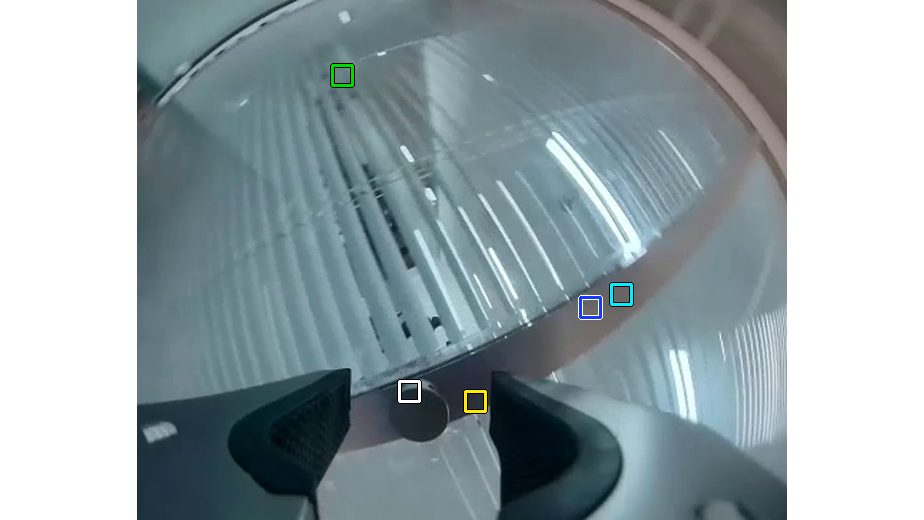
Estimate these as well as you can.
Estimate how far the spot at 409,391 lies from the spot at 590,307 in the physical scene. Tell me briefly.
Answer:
Estimated: 11.9 cm.
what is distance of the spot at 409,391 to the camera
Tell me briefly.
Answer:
That's 9.7 cm.
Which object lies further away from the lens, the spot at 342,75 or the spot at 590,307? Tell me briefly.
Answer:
The spot at 342,75 lies farther out.
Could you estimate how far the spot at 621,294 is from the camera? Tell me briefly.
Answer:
Looks like 13.5 cm.
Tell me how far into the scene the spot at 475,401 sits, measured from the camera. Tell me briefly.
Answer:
It's roughly 10.9 cm from the lens.
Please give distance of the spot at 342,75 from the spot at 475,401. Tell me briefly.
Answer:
The distance is about 40.0 cm.
